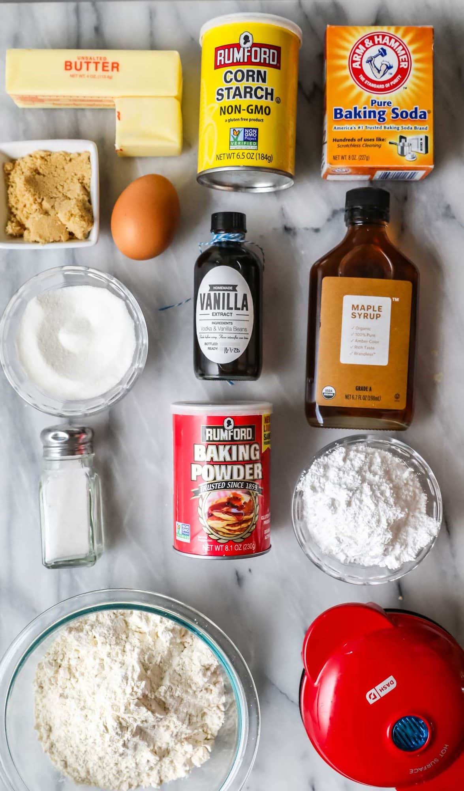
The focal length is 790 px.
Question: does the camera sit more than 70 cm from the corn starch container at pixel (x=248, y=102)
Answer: no

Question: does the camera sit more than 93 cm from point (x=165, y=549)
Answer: no

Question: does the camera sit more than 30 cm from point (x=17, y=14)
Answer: yes

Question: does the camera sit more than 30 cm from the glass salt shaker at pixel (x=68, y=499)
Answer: yes

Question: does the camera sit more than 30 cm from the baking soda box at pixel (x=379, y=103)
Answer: yes

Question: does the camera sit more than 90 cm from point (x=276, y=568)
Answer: no

